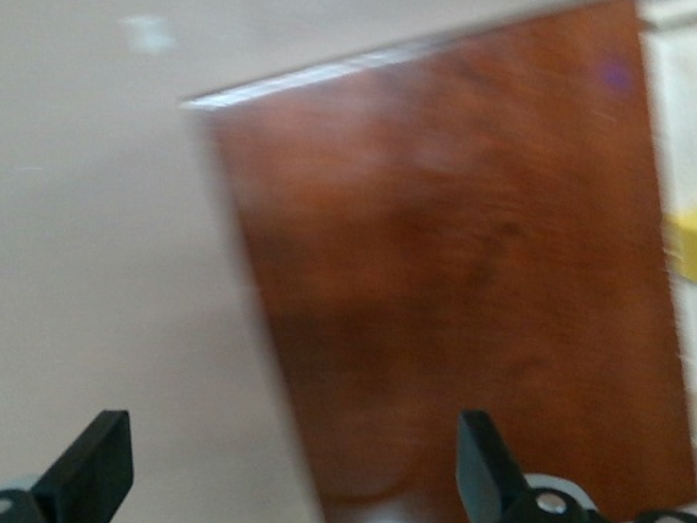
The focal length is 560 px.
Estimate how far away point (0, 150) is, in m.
0.502
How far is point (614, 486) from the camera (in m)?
0.368
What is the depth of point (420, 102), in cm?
31.1
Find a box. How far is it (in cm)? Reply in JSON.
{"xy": [463, 250], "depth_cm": 32.9}
